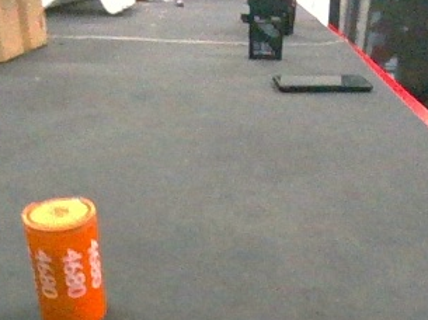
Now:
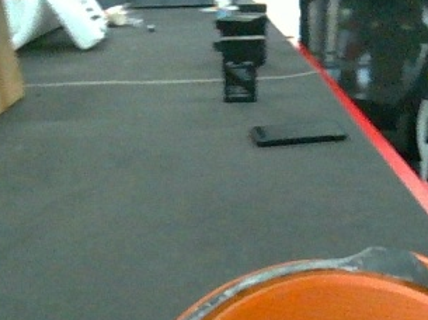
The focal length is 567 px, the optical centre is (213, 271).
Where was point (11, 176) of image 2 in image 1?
[27, 99]
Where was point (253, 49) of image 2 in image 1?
[281, 4]
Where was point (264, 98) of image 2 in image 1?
[289, 58]
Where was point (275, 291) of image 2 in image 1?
moved
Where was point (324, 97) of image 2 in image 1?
[351, 60]
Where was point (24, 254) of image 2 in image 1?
[32, 156]
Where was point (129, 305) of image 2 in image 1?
[136, 199]
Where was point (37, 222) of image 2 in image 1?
[48, 133]
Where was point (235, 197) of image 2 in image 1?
[253, 127]
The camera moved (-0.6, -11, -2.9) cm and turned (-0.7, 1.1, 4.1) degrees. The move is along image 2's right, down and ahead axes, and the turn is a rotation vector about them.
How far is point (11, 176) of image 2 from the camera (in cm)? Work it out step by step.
Match in image 1: (27, 99)
Lens distortion: small
Without the rotation = (27, 99) rotated by (0.7, -1.1, -4.1) degrees = (2, 105)
Disparity in y = 105 - 176 = -71 px
Pixels from centre = 105 - 271 = -166 px
Depth = (focal length × move down - pixels from centre × move ahead) / disparity = (567 × (-11) - (-166) × (-2.9)) / (-71) = (-6237 - 481.4) / (-71) = -6718.4 / (-71) = 94.6 cm
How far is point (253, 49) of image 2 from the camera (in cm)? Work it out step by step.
Match in image 1: (281, 4)
Lens distortion: small
Without the rotation = (281, 4) rotated by (0.7, -1.1, -4.1) degrees = (251, -8)
Disparity in y = -8 - 49 = -57 px
Pixels from centre = -8 - 271 = -279 px
Depth = (focal length × move down - pixels from centre × move ahead) / disparity = (567 × (-11) - (-279) × (-2.9)) / (-57) = (-6237 - 809.1) / (-57) = -7046.1 / (-57) = 123.6 cm
